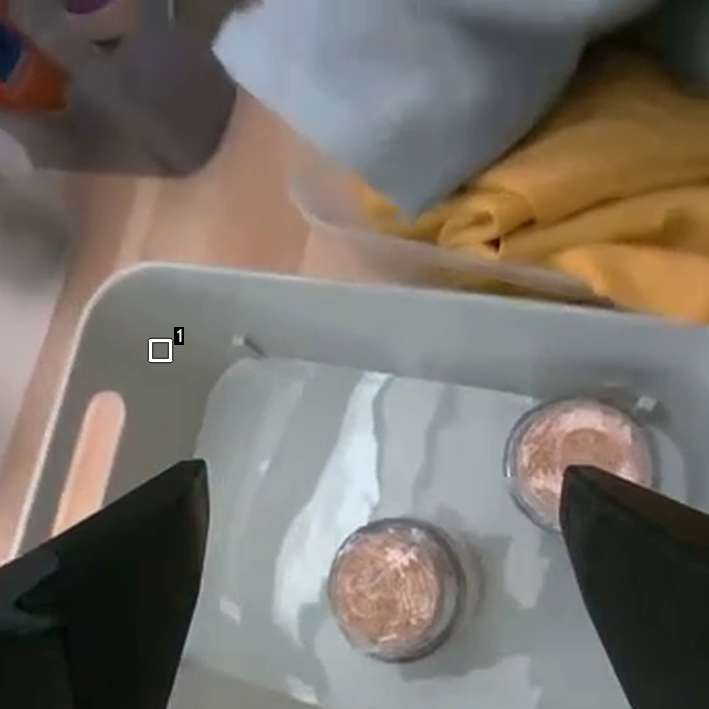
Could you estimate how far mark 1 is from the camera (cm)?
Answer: Roughly 24 cm.
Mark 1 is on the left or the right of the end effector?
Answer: Should be left.
